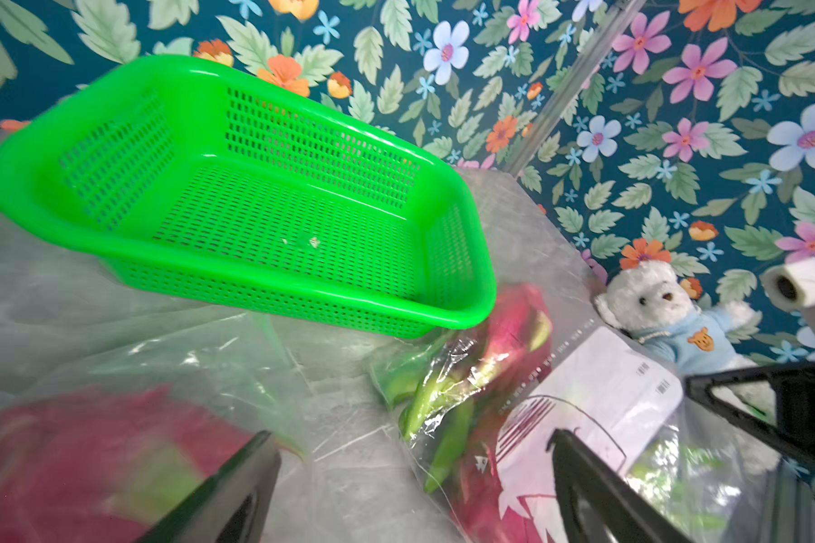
Is the green perforated basket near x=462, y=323 left or right of the gripper, and by how much (cm)?
3.7 right
How far forward, along the gripper's axis, is the green perforated basket from the tips of the jaws (cm)?
15.8
